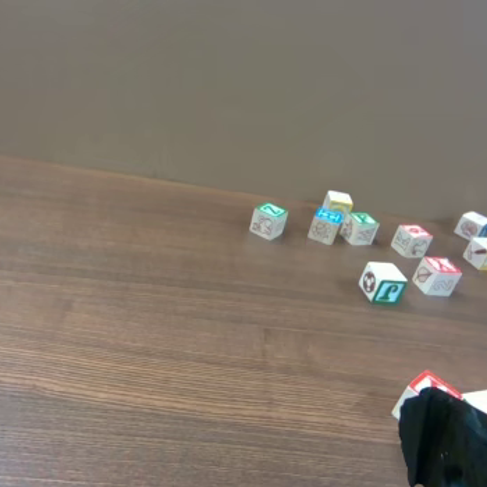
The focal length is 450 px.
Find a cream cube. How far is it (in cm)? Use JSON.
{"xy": [411, 242], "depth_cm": 53.4}
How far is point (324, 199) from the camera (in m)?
0.637
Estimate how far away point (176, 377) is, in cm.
32.6
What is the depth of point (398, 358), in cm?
38.4
